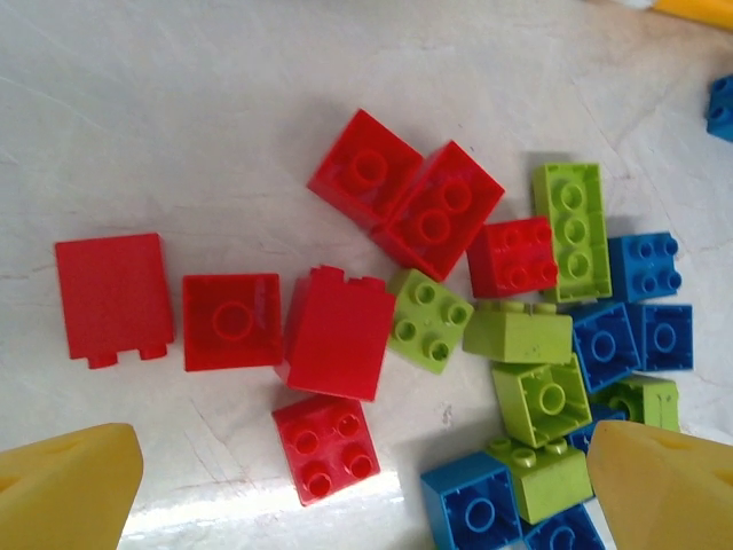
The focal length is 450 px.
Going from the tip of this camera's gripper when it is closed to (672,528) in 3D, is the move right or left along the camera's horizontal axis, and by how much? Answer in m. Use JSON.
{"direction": "right", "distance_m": 0.048}

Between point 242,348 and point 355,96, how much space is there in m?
0.115

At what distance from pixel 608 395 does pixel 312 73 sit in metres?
0.201

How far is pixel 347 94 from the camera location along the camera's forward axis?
19.0cm

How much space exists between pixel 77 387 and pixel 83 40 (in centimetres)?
12.4

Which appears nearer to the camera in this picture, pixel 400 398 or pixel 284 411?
pixel 284 411

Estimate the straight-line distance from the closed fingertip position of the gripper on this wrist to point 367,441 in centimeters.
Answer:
8.0

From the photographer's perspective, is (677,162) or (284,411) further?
(677,162)

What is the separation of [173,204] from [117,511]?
4.40 inches

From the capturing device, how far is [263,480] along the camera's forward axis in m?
0.174

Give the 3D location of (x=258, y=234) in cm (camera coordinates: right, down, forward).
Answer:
(-4.0, -1.7, 17.7)

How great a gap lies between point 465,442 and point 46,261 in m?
0.182

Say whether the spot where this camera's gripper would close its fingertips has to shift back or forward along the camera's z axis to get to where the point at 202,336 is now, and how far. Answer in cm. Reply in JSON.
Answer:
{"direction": "forward", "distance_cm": 5.7}

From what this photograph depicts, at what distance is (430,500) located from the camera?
0.606 feet

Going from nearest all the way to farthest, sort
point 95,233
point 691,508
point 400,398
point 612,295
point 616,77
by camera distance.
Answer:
point 691,508 → point 95,233 → point 400,398 → point 612,295 → point 616,77

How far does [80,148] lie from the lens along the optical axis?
0.159 metres

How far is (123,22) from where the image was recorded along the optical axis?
0.165m

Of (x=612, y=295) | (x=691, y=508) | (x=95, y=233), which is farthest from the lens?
(x=612, y=295)

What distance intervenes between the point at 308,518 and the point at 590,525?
0.122m

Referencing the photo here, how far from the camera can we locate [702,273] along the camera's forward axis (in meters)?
0.250

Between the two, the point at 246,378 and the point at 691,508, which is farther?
the point at 246,378

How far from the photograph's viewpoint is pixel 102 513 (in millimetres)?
81

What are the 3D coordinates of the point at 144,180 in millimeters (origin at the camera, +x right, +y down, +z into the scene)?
(-79, -35, 165)

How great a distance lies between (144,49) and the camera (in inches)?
6.55

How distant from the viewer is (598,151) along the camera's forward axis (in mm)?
230

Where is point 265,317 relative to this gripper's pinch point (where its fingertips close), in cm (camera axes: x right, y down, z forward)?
(-3.3, -2.1, 6.2)

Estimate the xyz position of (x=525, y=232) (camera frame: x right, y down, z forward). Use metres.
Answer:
(0.071, -0.019, 0.192)
